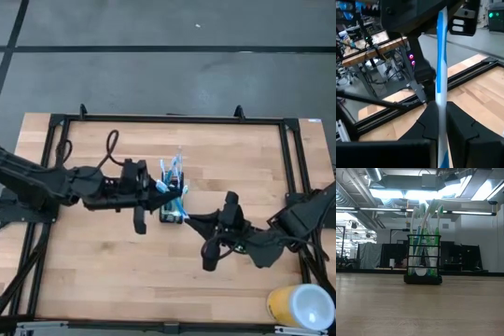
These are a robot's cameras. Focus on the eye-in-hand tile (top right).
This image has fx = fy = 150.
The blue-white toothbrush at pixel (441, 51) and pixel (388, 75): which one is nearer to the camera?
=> blue-white toothbrush at pixel (441, 51)
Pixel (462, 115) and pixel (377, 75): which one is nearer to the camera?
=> pixel (462, 115)
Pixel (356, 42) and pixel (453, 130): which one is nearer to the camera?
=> pixel (453, 130)
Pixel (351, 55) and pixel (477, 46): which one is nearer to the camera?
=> pixel (351, 55)
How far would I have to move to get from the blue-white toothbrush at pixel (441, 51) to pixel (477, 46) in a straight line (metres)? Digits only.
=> 3.3
